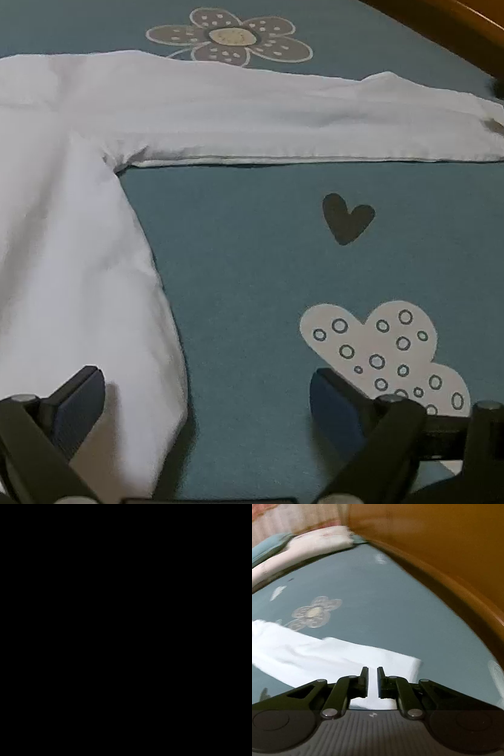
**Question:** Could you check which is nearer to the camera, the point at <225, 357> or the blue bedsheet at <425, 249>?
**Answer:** point at <225, 357>

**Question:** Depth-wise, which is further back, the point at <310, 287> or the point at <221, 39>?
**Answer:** point at <221, 39>

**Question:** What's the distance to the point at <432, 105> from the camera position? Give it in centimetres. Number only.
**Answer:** 40.3

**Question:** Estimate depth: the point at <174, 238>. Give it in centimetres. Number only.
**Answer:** 24.3

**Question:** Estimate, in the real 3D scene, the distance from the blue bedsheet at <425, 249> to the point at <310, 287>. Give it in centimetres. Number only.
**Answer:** 9.4

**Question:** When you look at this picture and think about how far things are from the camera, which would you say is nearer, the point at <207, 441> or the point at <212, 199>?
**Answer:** point at <207, 441>

